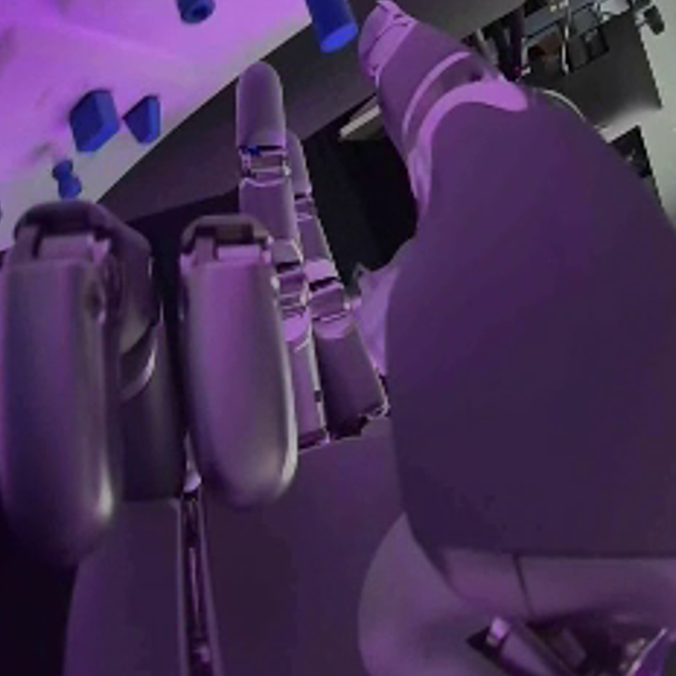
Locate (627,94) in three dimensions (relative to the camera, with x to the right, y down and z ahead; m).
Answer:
(1.036, -0.644, 1.021)

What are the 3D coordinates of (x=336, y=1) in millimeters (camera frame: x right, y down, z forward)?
(-3, -97, 120)

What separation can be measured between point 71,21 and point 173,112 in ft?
0.438

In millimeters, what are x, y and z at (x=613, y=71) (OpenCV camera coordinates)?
(986, -718, 1022)

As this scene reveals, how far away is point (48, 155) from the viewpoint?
17.7 centimetres

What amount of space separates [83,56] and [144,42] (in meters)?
0.029

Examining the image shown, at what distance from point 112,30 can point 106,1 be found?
0.018 metres

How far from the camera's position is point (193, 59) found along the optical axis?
18.3 centimetres

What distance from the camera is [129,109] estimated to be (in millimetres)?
185

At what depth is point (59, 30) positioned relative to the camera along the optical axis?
0.105m

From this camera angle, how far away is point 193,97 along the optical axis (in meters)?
0.232

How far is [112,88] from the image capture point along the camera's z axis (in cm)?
15.8

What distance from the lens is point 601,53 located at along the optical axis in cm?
102.5

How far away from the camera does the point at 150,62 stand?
0.522 ft

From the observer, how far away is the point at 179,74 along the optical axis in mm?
190
